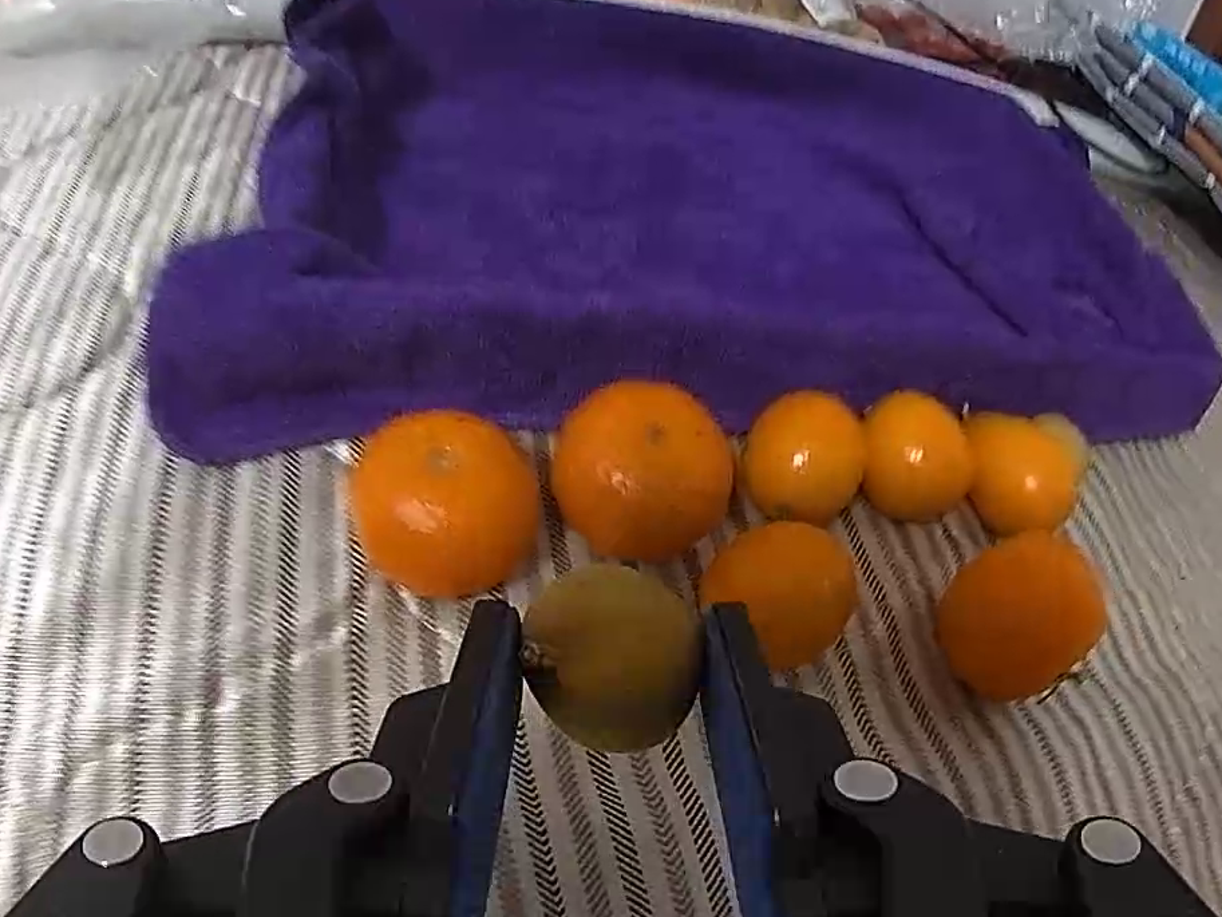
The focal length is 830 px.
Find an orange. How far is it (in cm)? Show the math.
Position in the image: (438, 493)
Edge pixels: (358, 531), (534, 472)
Apparent size = √((534 - 358)² + (531 - 472)²) = 186 px
Real size ≈ 3.9 cm
Depth = focal length · real size / apparent size = 830 · 3.9 / 186 = 17.4 cm
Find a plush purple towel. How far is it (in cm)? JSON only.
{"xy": [521, 202], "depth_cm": 26.8}
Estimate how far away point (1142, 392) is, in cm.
24.3
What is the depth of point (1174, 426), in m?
0.262
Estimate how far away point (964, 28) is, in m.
0.413
